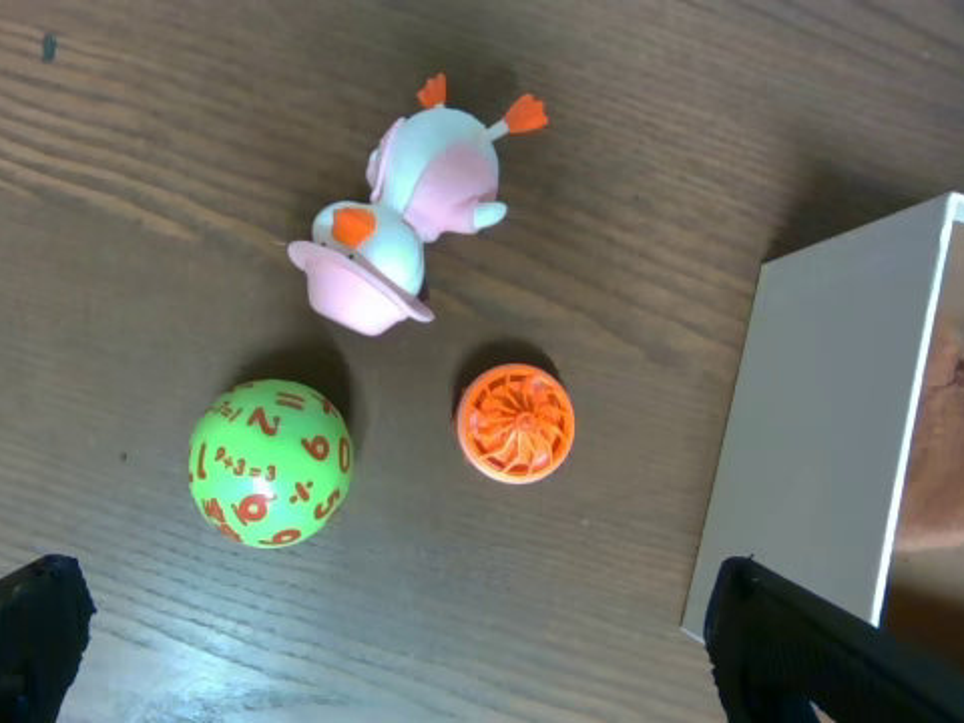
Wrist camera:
| Hand cam up/down from the gripper axis for the pink duck toy | Up |
| the green numbered ball left/right of gripper | Left |
| fingertip distance (the box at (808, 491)) | 225 millimetres |
